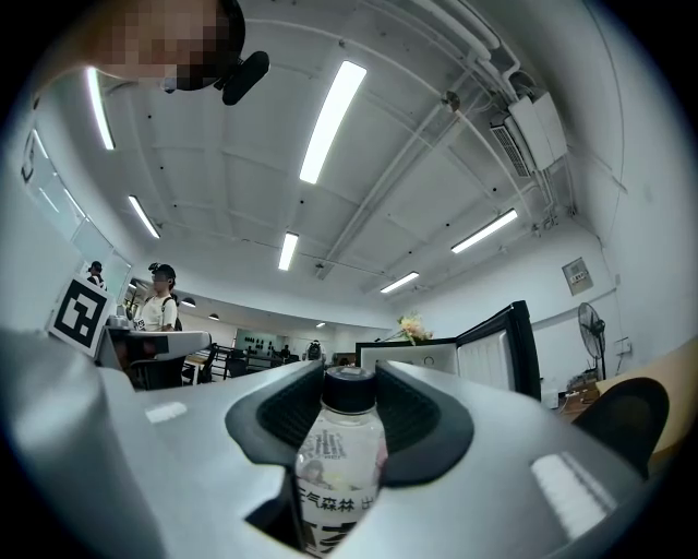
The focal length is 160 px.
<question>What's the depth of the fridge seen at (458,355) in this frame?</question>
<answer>18.8 inches</answer>
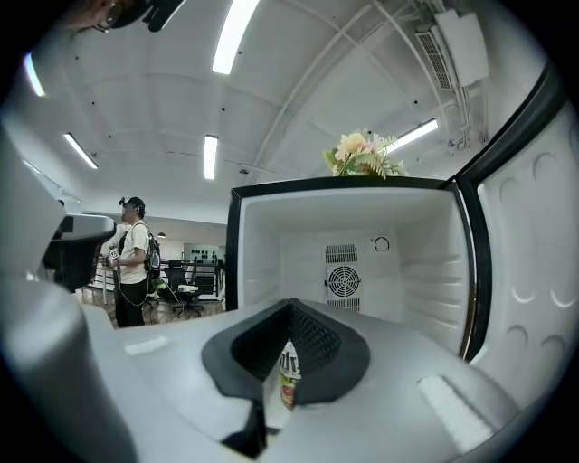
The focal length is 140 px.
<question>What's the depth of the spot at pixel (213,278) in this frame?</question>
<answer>169.4 inches</answer>
